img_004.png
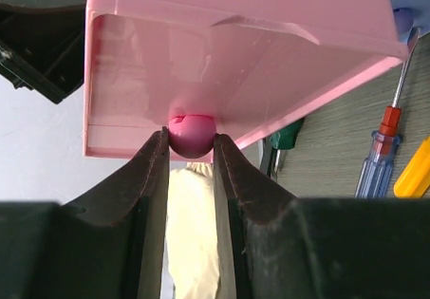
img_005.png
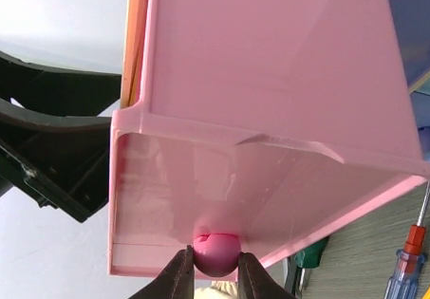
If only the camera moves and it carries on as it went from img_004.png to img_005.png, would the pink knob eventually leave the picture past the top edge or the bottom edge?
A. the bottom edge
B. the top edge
A. the bottom edge
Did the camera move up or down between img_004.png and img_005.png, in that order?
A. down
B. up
B. up
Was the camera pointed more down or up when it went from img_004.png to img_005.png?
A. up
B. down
A. up
